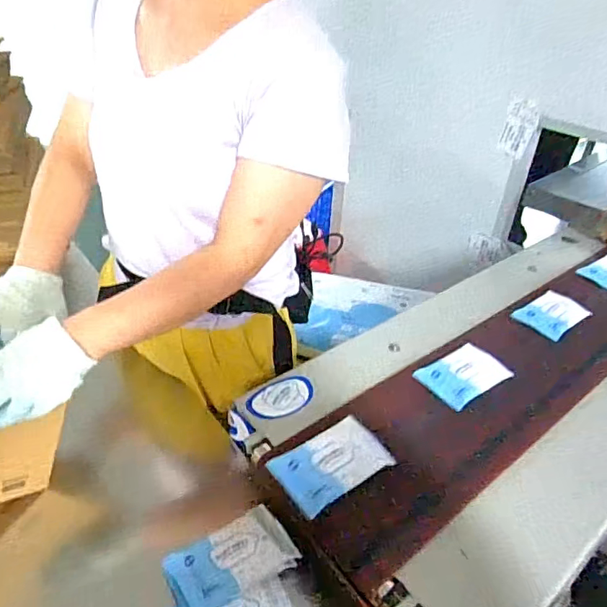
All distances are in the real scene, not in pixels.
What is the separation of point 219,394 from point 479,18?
1.54 m

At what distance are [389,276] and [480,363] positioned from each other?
1.39 metres

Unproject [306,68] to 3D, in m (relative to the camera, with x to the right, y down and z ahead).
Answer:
(0.003, -0.296, 0.632)

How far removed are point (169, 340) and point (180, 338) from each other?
0.02 meters

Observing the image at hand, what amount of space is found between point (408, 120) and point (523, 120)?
1.632ft

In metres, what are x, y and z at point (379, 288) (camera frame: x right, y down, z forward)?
(0.246, -0.050, 1.620)

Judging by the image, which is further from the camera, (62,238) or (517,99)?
(517,99)

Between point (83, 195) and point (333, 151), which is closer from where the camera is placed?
point (333, 151)

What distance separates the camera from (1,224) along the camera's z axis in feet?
3.74

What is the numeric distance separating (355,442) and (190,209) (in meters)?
0.38

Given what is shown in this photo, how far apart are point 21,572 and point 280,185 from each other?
2.510ft

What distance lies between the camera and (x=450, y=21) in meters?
1.74

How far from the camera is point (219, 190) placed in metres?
0.66

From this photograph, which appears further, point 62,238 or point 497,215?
point 497,215

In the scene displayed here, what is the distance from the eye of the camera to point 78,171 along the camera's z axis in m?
0.80

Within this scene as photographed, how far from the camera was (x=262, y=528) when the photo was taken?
2.016 ft

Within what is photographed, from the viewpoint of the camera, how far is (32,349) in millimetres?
562

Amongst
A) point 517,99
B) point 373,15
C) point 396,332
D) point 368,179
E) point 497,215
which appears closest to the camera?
point 396,332

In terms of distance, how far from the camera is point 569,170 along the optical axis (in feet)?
5.37

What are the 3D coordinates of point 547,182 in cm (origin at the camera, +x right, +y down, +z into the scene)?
(84.7, -41.9, 173.9)

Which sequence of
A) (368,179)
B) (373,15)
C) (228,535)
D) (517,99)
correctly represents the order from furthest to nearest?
(368,179) > (373,15) > (517,99) > (228,535)

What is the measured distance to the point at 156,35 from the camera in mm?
665

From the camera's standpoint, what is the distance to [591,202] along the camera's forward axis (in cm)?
156.7
